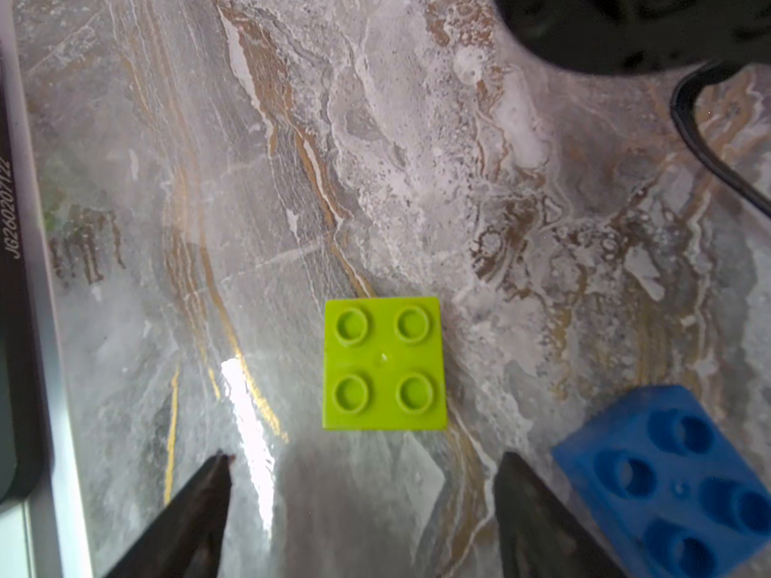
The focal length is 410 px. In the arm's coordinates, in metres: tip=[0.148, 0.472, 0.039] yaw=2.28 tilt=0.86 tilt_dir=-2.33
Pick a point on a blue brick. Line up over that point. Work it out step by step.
Blue brick: at (685, 512)
Where the gripper would land: (367, 468)
Error right in the image: about 0.072 m
Error up in the image: about -0.005 m
Image right, in the arm's axes = (cos(yaw), sin(yaw)) = (cos(2.28), sin(2.28)) = (-0.651, 0.759)
Image up, in the arm's axes = (-sin(yaw), cos(yaw)) = (-0.759, -0.651)
Move = error right * image right + error up * image up = 0.072 * (-0.651, 0.759) + (-0.005) * (-0.759, -0.651) = (-0.043, 0.058) m
Goal = tip + move = (0.148, 0.472) + (-0.043, 0.058) = (0.105, 0.530) m
Distance to move = sqrt((-0.043)^2 + 0.058^2) = 0.072 m
Lined up before moving (within 0.02 m)? 0.072 >= 0.02, so no
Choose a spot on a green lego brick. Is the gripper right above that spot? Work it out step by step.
Green lego brick: at (382, 337)
Where the gripper would land: (367, 468)
Error right in the image: about 0.005 m
Error up in the image: about 0.031 m
Image right, in the arm's axes = (cos(yaw), sin(yaw)) = (cos(2.28), sin(2.28)) = (-0.651, 0.759)
Image up, in the arm's axes = (-sin(yaw), cos(yaw)) = (-0.759, -0.651)
Move = error right * image right + error up * image up = 0.005 * (-0.651, 0.759) + 0.031 * (-0.759, -0.651) = (-0.027, -0.016) m
Goal = tip + move = (0.148, 0.472) + (-0.027, -0.016) = (0.121, 0.456) m
Distance to move = sqrt((-0.027)^2 + (-0.016)^2) = 0.031 m
Lined up (within 0.02 m)? 0.031 >= 0.02, so no
